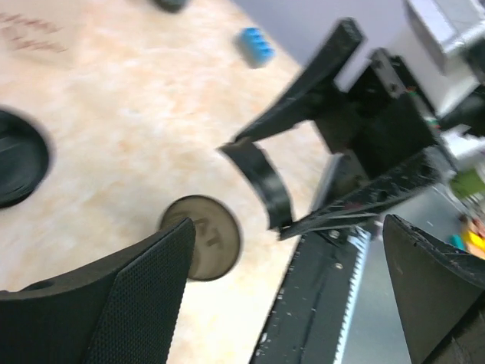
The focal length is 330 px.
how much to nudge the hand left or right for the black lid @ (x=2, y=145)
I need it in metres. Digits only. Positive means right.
-0.26
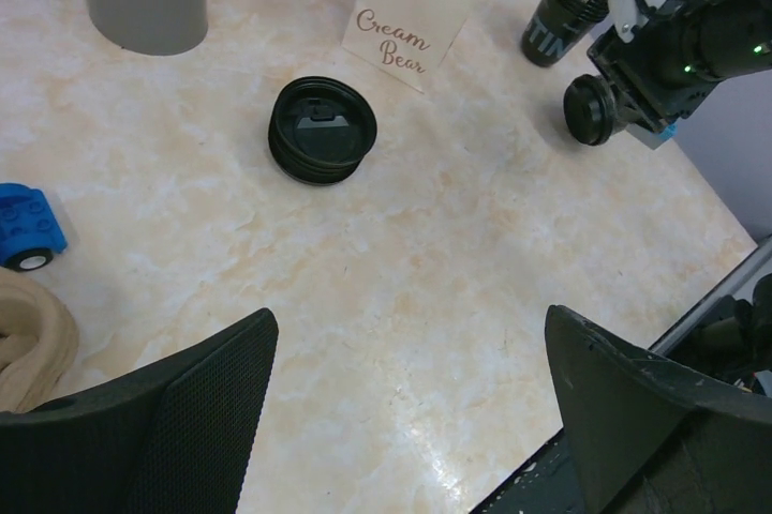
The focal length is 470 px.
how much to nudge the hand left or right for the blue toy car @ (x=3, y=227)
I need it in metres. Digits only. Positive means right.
-0.29
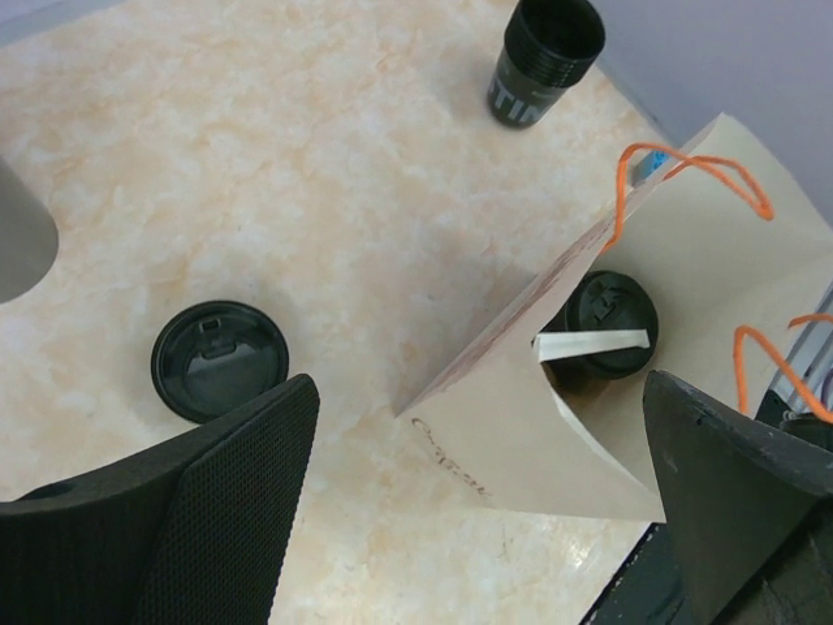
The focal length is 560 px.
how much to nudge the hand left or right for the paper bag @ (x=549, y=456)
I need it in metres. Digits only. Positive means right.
0.04
